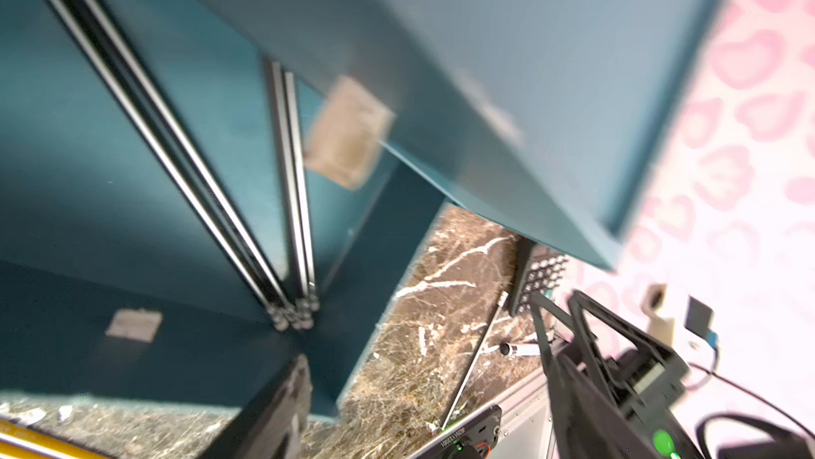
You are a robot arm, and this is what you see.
Quick check: fingertips to the black calculator, along the approach axis, how far in centimeters? Roughly is fine. Reply in plain English.
Answer: 32 cm forward.
gripper to the black calculator: go left or go right? Reply in plain English.
Answer: That's right.
